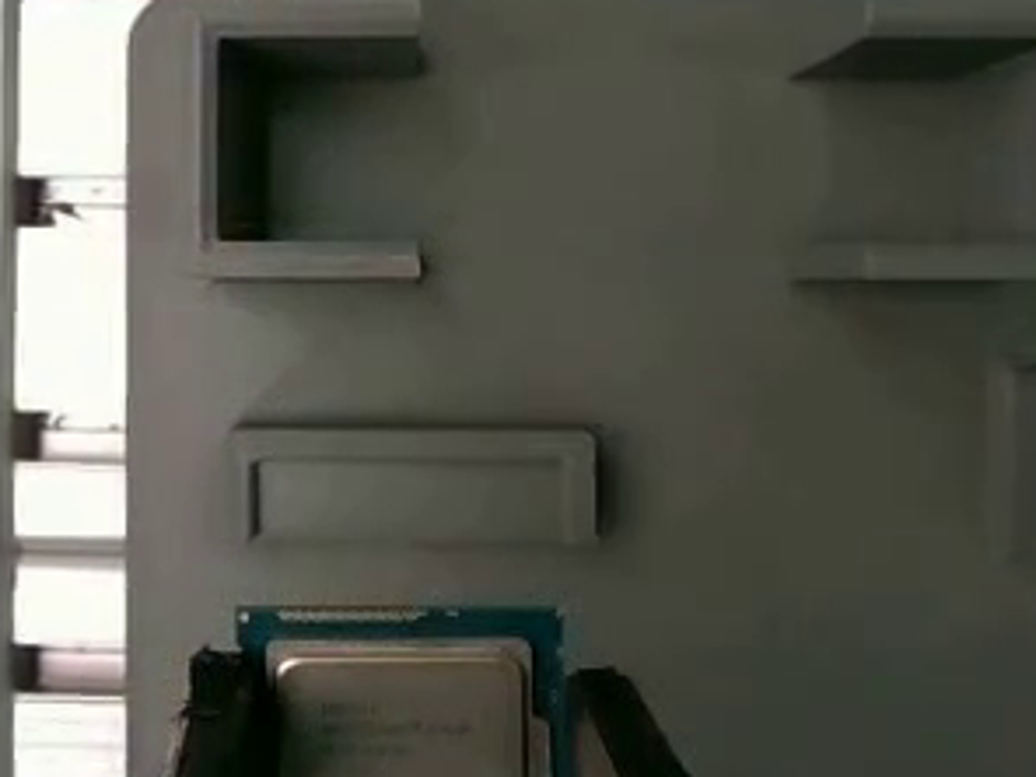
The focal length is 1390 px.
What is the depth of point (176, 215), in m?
0.228
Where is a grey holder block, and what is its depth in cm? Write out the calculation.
Location: (309, 484)
Opposite edges: (239, 486), (593, 486)
Size in the image = 593 - 239 = 354 px
Actual size ~ 5.5 cm
Distance = focal length * actual size / size in the image = 1390 * 5.5 / 354 = 21.6 cm
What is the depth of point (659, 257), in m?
0.227
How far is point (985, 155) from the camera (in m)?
0.214
